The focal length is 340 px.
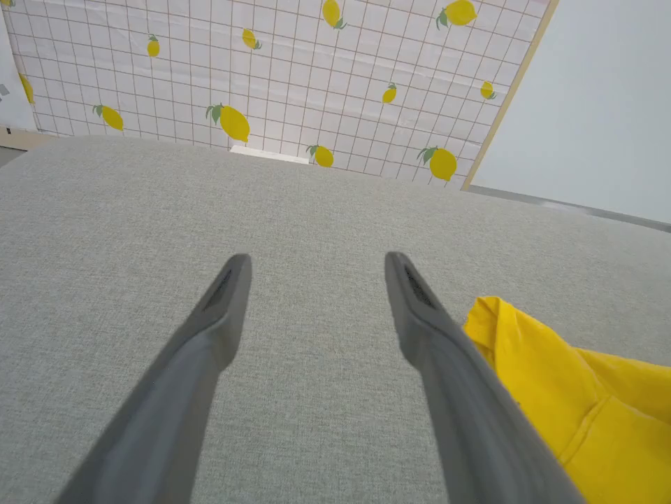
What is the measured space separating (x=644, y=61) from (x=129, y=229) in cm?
136.6

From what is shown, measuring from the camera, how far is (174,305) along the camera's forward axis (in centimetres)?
22.8

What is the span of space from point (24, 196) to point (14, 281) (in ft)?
0.401

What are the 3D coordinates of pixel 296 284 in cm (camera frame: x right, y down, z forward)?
(-3.1, 2.5, 26.5)

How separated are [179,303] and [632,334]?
14.84 inches

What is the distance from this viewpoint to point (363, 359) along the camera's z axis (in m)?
0.231

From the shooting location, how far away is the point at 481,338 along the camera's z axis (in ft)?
0.793

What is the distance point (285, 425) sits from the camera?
19.1cm

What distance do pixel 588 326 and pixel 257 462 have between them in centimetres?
29.0

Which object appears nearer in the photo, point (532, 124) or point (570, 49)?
point (570, 49)

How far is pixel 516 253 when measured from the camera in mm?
368

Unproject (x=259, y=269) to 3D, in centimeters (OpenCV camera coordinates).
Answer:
(-6.1, 1.4, 27.0)

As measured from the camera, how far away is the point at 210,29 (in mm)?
737

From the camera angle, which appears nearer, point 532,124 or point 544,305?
point 544,305

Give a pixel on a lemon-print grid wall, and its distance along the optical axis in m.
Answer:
(292, 77), 0.814 m

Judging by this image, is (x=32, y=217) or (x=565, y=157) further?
(x=565, y=157)

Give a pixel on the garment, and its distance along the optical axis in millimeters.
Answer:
(593,400), 223 millimeters

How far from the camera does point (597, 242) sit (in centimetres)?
44.4

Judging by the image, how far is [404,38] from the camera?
0.774 metres
